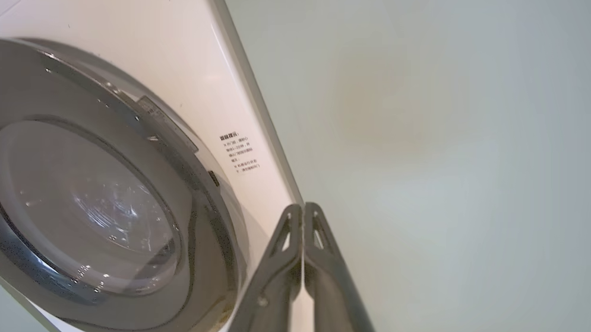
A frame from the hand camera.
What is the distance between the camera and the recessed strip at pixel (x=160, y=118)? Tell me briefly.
28.3 centimetres or so.
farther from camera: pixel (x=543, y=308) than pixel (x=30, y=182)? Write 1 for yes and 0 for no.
0
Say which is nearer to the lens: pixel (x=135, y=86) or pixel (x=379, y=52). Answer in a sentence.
The nearer one is pixel (x=379, y=52).
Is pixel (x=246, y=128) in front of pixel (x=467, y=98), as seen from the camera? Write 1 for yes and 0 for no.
0
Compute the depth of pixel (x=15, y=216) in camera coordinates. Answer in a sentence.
It's about 43.5 centimetres away.
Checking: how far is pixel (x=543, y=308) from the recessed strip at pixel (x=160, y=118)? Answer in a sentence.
The distance is about 51.5 centimetres.
